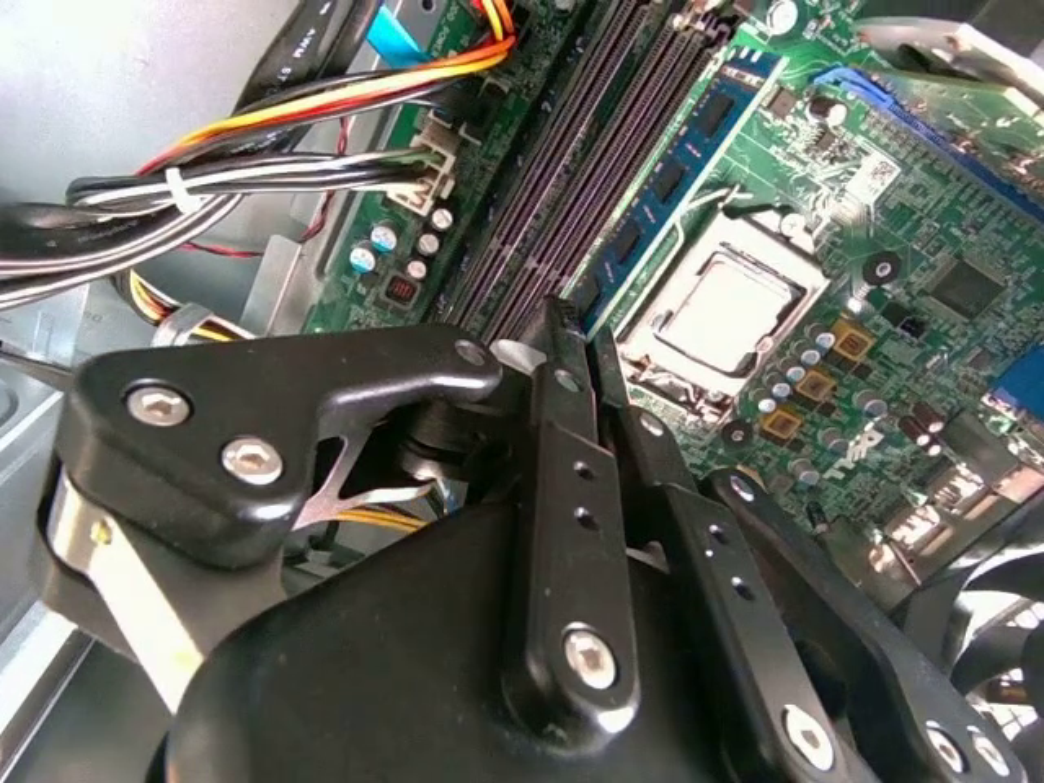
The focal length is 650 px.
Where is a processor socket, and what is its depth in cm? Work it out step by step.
Location: (744, 284)
Endpoints: (654, 393), (782, 236)
Span in the image = √((782 - 654)² + (393 - 236)²) = 203 px
True span ≈ 6.6 cm
Distance = focal length · true span / span in the image = 650 · 6.6 / 203 = 21.1 cm
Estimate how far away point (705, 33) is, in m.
0.164
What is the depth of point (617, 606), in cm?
7.4
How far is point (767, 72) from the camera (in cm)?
13.9
